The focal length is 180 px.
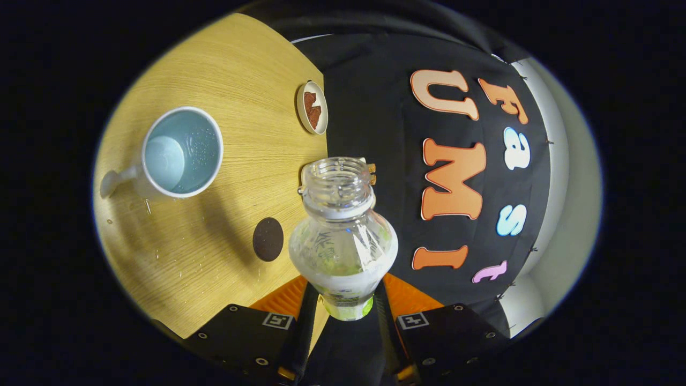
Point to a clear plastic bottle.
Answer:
(343,236)

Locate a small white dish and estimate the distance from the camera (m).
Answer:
[311,107], 0.506 m

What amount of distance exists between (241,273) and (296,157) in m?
0.362

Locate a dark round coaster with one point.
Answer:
(268, 239)

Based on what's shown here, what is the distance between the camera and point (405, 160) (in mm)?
641

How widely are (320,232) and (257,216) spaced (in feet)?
0.903

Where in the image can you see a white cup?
(180, 150)

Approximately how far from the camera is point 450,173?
0.603 m

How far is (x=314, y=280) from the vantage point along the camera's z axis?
0.084m

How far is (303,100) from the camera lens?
421 millimetres

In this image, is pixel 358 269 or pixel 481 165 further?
pixel 481 165

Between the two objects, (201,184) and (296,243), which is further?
(201,184)

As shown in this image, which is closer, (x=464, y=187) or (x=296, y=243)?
(x=296, y=243)

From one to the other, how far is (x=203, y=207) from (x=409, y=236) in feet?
2.350

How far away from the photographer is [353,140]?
674 mm

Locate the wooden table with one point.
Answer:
[240,69]

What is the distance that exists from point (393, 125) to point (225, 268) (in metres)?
0.728

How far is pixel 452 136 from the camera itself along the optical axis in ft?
1.885

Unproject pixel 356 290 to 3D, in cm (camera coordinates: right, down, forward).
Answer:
(0.5, 6.0, 8.9)

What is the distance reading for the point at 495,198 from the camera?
58.0 cm

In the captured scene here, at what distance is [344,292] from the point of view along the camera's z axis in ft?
0.291

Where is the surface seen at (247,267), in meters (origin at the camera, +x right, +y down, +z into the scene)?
(-0.183, 0.141, 0.261)
